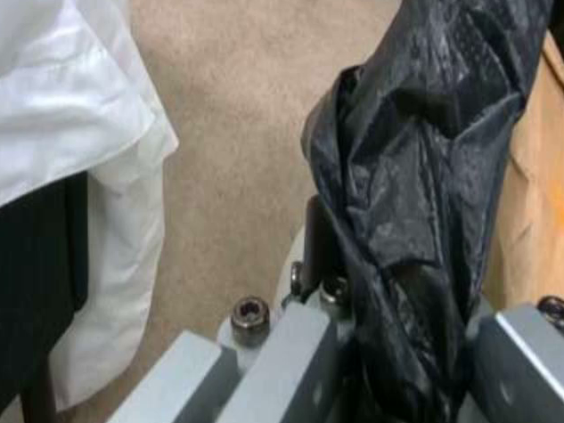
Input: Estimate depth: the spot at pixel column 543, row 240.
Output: 123mm
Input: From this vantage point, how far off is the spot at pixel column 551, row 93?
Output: 134mm
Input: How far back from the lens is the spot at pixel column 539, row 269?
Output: 121mm
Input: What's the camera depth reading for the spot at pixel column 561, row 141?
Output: 134mm
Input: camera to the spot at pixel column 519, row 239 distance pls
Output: 123mm
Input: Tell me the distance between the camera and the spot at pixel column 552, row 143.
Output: 131mm
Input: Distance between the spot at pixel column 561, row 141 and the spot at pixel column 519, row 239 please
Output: 34mm
